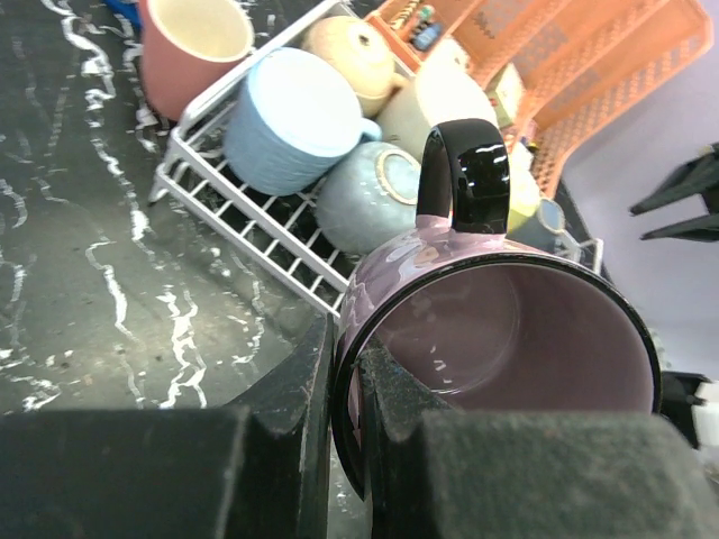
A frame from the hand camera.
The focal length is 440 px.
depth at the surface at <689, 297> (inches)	28.6
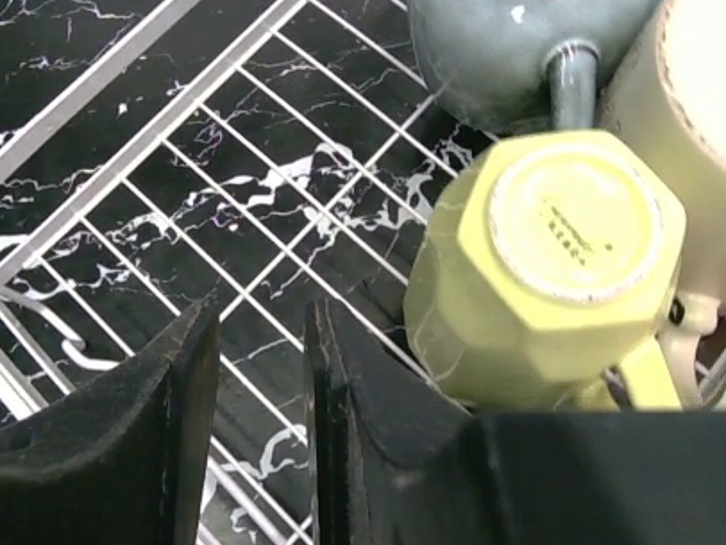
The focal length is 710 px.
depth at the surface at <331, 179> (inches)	14.6
